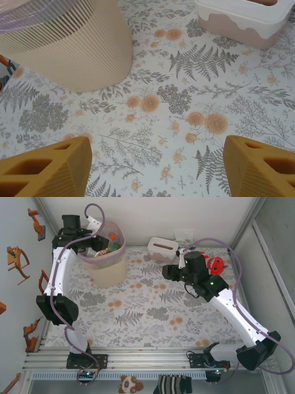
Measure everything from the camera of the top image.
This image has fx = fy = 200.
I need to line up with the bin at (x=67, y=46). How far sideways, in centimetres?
Left by 15 cm

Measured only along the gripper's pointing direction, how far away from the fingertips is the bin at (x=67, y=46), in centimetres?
~26 cm

